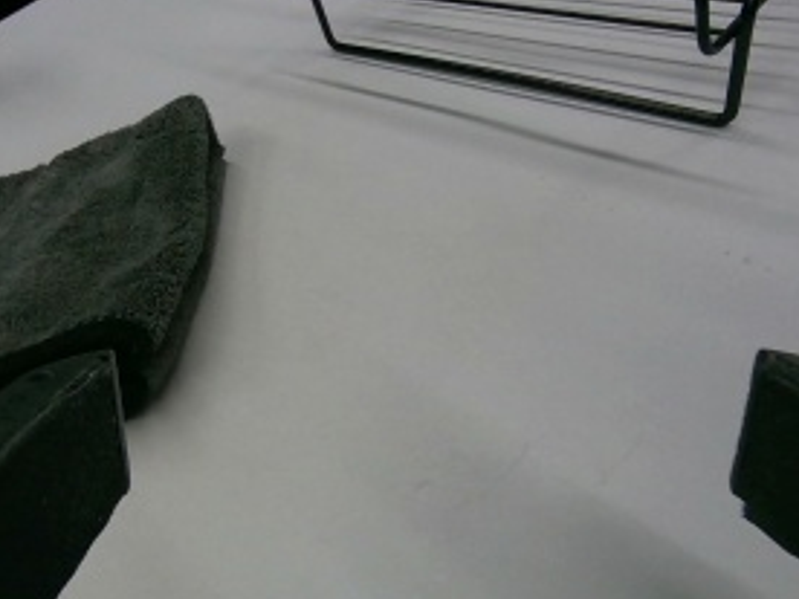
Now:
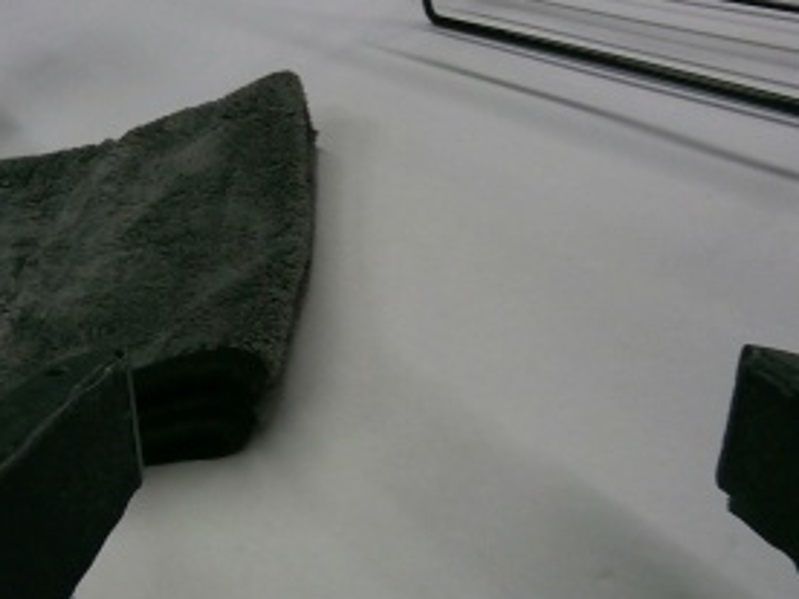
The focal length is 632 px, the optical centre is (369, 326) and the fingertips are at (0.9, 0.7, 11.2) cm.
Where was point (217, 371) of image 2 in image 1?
[102, 337]
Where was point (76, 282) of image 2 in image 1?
[2, 283]
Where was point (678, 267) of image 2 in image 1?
[514, 238]
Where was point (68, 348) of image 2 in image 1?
out of view
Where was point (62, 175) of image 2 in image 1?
out of view
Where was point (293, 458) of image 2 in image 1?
[185, 417]
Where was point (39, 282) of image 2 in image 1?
out of view
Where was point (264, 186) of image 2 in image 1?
[167, 192]
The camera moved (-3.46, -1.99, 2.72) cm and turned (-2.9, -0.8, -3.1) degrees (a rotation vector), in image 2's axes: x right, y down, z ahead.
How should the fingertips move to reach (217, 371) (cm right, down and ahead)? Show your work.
In image 1: (102, 337)
Lens distortion: small
With the camera's turn undone = (102, 337) rotated by (2.9, 0.8, 3.1) degrees = (113, 291)
Parallax in x = 113 - 217 = -104 px
Pixels from centre = 113 - 369 = -256 px
Depth = (focal length * move right - pixels from centre * move ahead) / parallax = (632 * (-3.46) - (-256) * 2.72) / (-104) = (-2186.72 - (-696.32)) / (-104) = -1490.4 / (-104) = 14.3 cm
Right of the camera = (x - centre x) * depth / focal length = (217 - 369) * 14.3 / 632 = -3.4 cm
Down from the camera = (y - centre y) * depth / focal length = (371 - 326) * 14.3 / 632 = 1.0 cm
From the fingertips = (right, down, depth) - fingertips = (-3.4, 1.0, 14.3) - (0.9, 0.7, 11.2) = (-4.3, 0.3, 3.1) cm
Would the fingertips close on that exact spot? no
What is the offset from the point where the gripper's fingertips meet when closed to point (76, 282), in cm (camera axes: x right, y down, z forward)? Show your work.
In image 1: (2, 283)
Lens distortion: small
With the camera's turn undone = (2, 283) rotated by (2.9, 0.8, 3.1) degrees = (15, 232)
Parallax in x = 15 - 76 = -61 px
Pixels from centre = 15 - 369 = -354 px
Depth = (focal length * move right - pixels from centre * move ahead) / parallax = (632 * (-3.46) - (-354) * 2.72) / (-61) = (-2186.72 - (-962.88)) / (-61) = -1223.84 / (-61) = 20.1 cm
Right of the camera = (x - centre x) * depth / focal length = (76 - 369) * 20.1 / 632 = -9.3 cm
Down from the camera = (y - centre y) * depth / focal length = (282 - 326) * 20.1 / 632 = -1.4 cm
From the fingertips = (right, down, depth) - fingertips = (-9.3, -1.4, 20.1) - (0.9, 0.7, 11.2) = (-10.2, -2.1, 8.9) cm
Would the fingertips close on that exact spot? no
